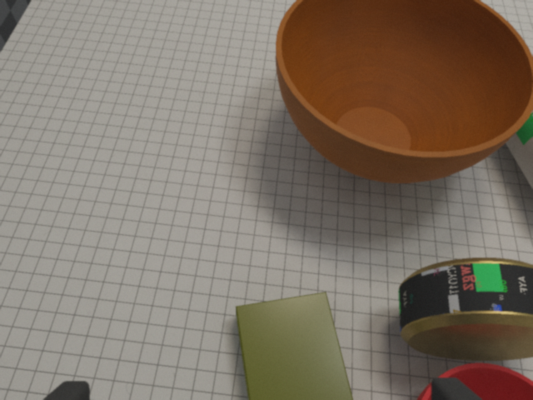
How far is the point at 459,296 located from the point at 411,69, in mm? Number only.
217
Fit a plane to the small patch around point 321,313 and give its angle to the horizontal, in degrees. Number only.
0
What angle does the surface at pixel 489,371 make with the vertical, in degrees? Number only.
5
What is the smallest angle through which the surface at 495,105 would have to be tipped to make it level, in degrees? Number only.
69
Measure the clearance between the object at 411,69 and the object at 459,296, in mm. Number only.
55
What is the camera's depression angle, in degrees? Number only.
59
